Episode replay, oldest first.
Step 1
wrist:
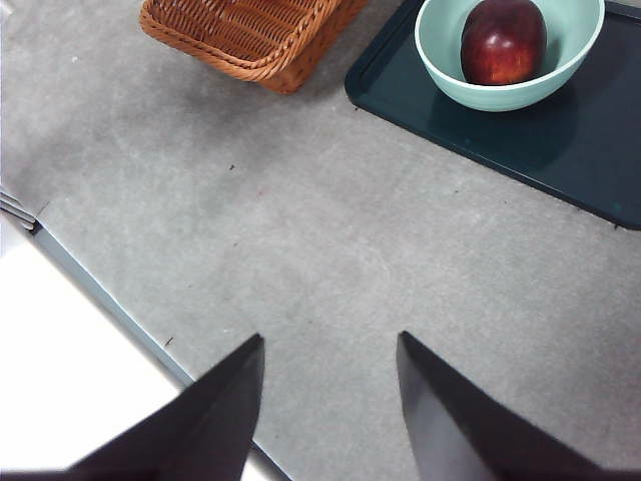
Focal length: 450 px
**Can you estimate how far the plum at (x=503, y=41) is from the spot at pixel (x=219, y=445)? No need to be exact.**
307mm

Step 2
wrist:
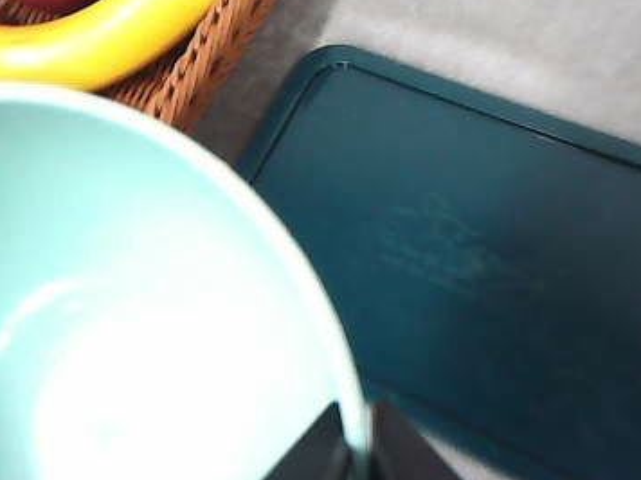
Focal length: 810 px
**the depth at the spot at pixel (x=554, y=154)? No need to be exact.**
381mm

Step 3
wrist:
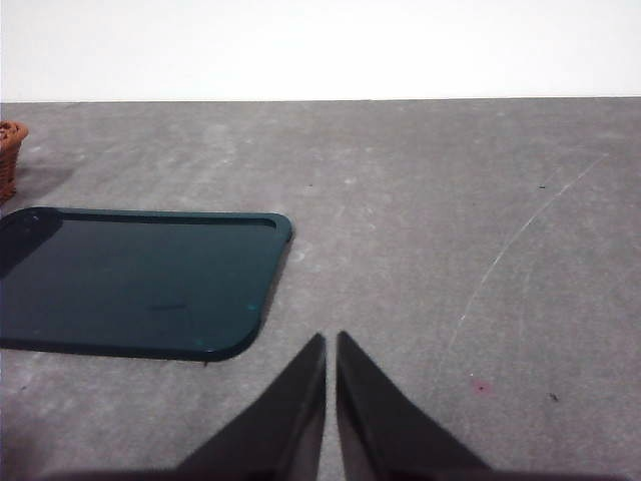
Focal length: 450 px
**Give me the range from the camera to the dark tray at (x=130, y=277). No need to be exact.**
340mm

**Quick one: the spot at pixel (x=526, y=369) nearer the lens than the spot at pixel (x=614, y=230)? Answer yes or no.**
Yes

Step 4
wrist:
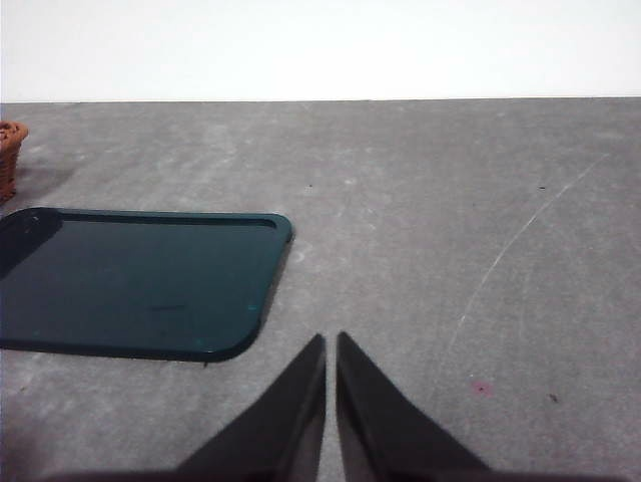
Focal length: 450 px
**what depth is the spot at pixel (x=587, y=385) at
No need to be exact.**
247mm

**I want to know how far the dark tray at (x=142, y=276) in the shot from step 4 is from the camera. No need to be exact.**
341mm

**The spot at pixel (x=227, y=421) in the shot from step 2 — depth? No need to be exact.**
172mm

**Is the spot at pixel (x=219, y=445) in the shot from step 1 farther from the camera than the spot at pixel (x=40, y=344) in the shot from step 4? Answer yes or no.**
No

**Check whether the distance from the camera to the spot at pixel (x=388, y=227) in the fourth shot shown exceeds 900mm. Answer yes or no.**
No

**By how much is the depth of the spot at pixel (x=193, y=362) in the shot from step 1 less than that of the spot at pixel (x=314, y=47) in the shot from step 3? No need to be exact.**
309mm

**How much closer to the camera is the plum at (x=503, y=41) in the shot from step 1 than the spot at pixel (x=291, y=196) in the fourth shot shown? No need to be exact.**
143mm

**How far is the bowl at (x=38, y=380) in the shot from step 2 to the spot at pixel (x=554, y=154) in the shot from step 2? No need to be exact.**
275mm

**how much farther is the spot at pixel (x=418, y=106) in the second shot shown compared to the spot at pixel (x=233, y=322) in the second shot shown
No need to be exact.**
239mm

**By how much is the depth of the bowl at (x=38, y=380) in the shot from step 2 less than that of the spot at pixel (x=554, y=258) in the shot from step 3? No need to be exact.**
163mm

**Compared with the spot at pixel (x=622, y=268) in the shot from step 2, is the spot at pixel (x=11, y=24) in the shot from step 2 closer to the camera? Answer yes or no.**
No

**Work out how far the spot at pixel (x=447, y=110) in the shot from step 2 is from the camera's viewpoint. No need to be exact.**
403mm

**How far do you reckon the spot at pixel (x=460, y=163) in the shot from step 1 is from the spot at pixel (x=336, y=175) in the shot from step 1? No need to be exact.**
97mm

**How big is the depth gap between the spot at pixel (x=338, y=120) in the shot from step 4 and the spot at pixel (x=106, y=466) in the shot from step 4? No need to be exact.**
404mm

